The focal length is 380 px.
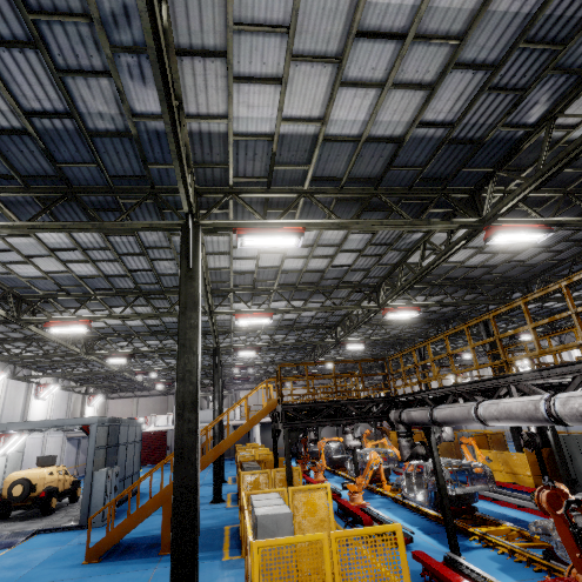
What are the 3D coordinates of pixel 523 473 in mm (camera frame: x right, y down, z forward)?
(10647, 8268, 18344)

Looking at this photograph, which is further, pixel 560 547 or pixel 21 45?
pixel 560 547

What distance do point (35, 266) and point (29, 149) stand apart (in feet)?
20.9

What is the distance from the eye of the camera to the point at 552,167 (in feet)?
25.7

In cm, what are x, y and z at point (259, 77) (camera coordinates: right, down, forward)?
(-56, -375, 629)

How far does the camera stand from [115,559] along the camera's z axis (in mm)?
12476

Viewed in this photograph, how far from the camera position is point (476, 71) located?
6632mm

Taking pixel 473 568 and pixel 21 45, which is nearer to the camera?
pixel 21 45

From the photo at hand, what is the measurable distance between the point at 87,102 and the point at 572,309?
30.2 feet

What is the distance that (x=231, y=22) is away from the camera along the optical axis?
5269mm

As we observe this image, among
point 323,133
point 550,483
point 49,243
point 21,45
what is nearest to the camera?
point 21,45

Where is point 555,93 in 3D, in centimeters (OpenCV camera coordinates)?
(520, -392, 734)

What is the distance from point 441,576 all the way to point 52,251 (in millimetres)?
13079

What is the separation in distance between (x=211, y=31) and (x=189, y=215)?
371 centimetres

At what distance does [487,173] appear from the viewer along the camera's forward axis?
9.74 m

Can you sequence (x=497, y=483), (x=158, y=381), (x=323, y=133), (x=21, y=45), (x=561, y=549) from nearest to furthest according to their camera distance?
(x=21, y=45) → (x=323, y=133) → (x=561, y=549) → (x=497, y=483) → (x=158, y=381)

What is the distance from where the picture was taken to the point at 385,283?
16.7 meters

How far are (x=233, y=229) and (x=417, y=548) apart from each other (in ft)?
34.4

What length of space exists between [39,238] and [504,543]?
15501 millimetres

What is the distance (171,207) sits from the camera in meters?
8.91

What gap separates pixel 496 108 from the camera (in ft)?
24.9

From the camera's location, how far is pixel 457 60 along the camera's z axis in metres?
6.38

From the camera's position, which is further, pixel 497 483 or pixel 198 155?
pixel 497 483
